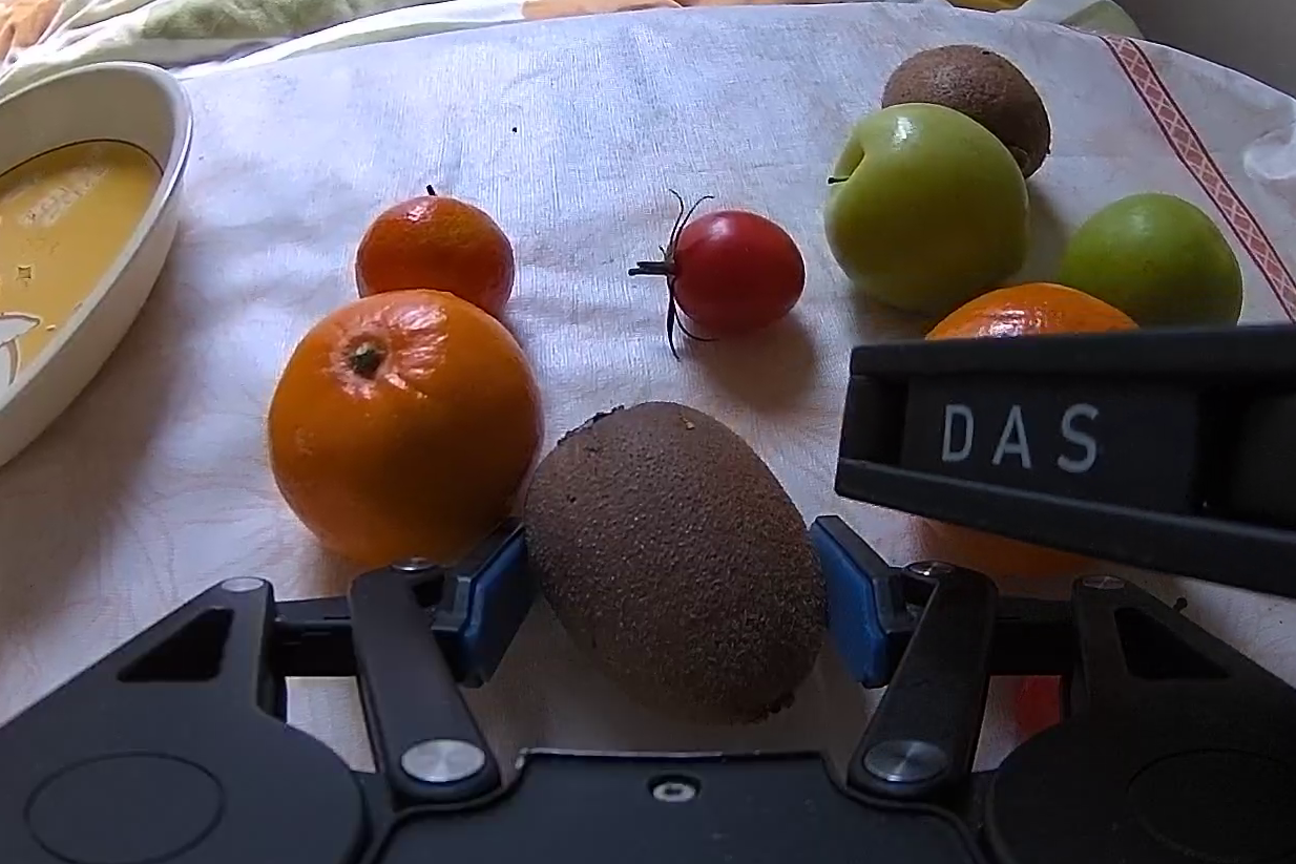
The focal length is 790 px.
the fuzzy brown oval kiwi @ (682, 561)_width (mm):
44
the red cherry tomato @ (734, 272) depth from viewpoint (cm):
19
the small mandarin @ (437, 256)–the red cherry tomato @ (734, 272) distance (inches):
3
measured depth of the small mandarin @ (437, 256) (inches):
7
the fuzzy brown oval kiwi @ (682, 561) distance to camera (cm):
12
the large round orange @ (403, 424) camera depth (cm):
14
